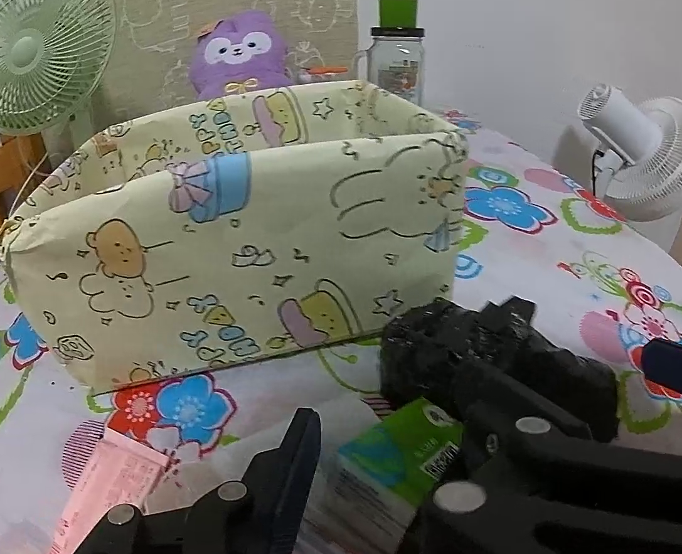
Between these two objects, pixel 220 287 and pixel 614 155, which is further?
pixel 614 155

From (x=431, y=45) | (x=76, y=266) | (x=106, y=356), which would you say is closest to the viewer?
(x=76, y=266)

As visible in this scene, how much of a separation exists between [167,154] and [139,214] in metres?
0.150

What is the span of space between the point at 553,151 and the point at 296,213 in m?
0.795

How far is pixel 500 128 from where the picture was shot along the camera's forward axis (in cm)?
67.5

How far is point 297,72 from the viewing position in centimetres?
51.8

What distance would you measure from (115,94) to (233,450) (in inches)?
24.45

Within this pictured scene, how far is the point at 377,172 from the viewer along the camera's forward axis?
13.3 cm

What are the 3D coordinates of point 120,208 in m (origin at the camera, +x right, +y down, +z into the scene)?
(-0.074, -0.024, 0.113)

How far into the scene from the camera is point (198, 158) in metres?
0.248

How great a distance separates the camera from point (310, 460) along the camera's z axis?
9.1 cm

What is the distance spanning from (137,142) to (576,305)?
0.301 meters

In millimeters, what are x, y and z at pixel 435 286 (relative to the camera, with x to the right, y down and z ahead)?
(42, 4, 171)

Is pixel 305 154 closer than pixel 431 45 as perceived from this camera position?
Yes

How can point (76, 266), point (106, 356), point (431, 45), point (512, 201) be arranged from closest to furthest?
point (76, 266), point (106, 356), point (512, 201), point (431, 45)

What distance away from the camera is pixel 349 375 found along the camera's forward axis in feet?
0.553

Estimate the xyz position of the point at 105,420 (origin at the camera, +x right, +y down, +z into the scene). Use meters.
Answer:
(-0.117, 0.064, 0.153)

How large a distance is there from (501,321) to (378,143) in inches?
2.95

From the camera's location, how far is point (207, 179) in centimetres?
11.8

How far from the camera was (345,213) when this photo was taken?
13.9 centimetres

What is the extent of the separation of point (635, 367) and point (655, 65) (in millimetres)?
951

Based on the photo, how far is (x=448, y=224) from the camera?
155mm

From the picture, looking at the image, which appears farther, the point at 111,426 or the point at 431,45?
the point at 431,45
